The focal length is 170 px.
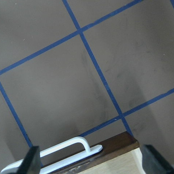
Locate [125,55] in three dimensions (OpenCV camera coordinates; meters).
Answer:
(0.098, -0.079, 0.430)

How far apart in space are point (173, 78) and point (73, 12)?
0.995 ft

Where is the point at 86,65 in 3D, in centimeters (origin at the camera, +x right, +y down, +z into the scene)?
(-0.2, -5.5, 42.8)

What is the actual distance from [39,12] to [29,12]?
0.025 metres

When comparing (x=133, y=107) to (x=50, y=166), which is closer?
(x=50, y=166)

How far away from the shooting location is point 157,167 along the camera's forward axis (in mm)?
120

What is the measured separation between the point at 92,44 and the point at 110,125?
0.698 feet

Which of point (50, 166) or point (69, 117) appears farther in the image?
point (69, 117)

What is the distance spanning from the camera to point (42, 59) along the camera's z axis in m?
0.423

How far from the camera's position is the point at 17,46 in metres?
0.419

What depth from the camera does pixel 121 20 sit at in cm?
42.4

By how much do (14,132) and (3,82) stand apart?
5.25 inches

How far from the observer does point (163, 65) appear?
1.427 feet

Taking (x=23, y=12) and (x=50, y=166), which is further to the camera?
(x=23, y=12)

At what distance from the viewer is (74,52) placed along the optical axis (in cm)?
42.5

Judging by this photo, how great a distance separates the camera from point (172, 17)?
428mm

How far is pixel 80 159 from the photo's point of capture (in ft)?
0.904
